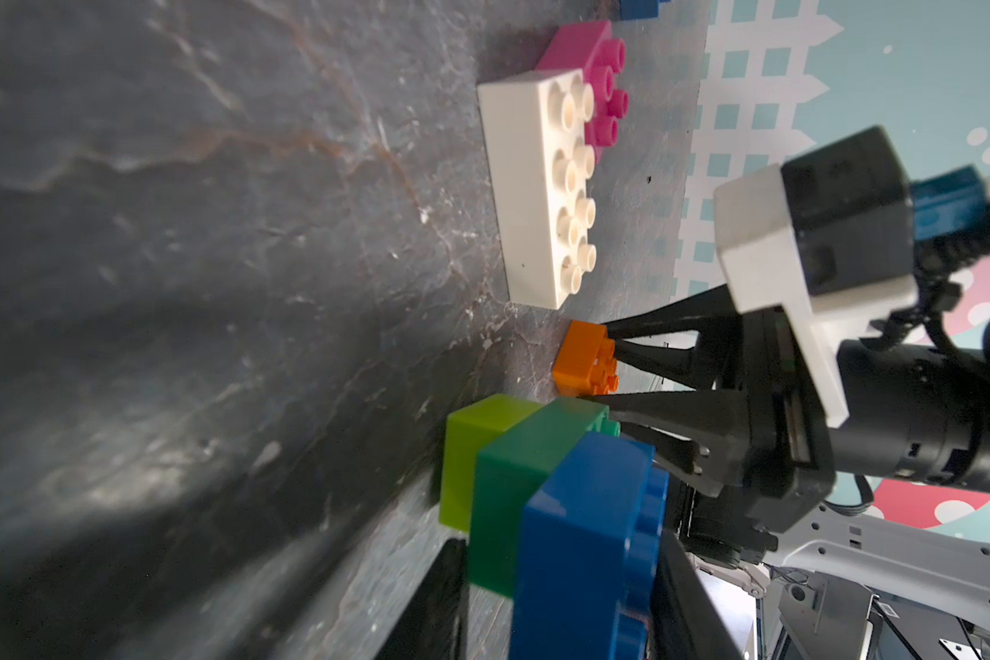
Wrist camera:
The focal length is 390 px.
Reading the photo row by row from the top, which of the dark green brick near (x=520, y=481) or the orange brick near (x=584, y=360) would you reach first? the orange brick
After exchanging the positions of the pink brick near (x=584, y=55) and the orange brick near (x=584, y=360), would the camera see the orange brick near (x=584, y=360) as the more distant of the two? no
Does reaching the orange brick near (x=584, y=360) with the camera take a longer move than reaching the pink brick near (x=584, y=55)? yes
